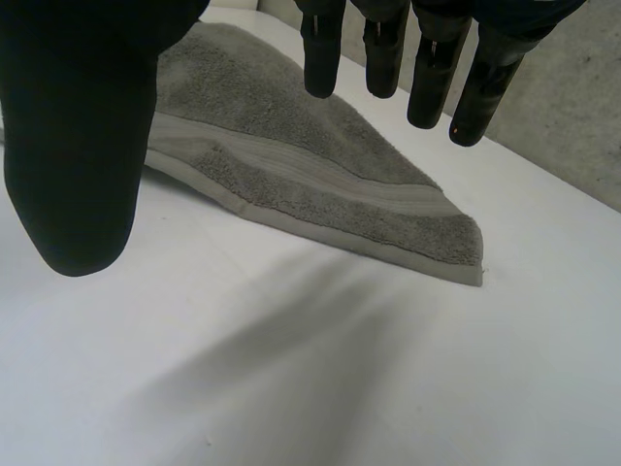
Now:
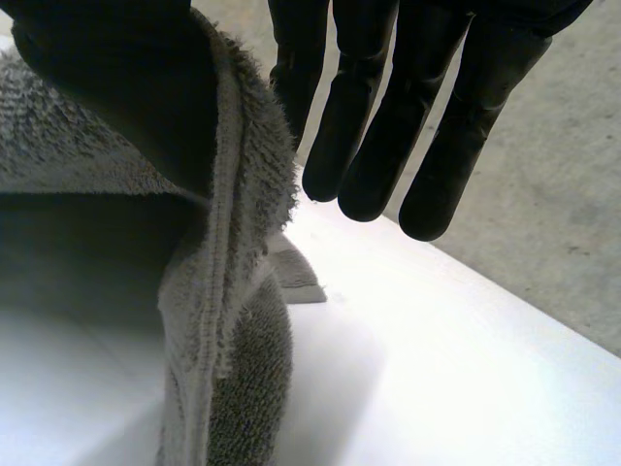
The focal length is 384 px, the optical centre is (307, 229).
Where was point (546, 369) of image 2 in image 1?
out of view
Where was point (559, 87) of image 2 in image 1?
out of view
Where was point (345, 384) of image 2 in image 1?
[513, 373]
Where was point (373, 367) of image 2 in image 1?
[542, 355]
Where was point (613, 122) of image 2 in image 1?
out of view
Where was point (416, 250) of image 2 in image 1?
[585, 213]
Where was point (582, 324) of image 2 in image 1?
out of view
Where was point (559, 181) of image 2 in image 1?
out of view
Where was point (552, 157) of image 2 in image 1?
out of view
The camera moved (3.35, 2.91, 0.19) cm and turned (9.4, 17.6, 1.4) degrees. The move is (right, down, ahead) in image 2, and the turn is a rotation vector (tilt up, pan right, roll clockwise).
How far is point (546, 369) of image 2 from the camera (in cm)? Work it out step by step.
Same point in image 1: out of view, so can't triangulate
Estimated depth ≈ 41.6 cm
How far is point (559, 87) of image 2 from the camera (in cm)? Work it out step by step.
Same point in image 1: out of view, so can't triangulate
Estimated depth ≈ 53.9 cm
